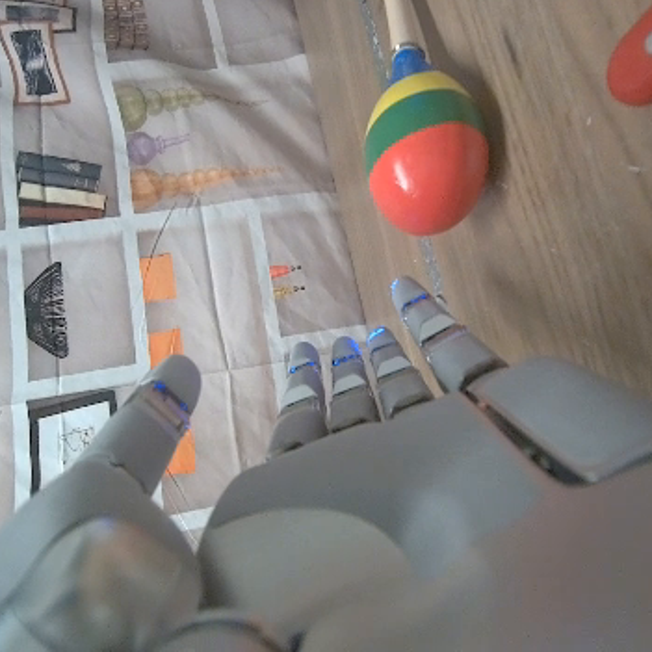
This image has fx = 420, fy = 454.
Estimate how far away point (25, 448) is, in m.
0.464
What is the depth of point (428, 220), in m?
0.181
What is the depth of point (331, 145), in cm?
54.1
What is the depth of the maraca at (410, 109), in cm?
17.7
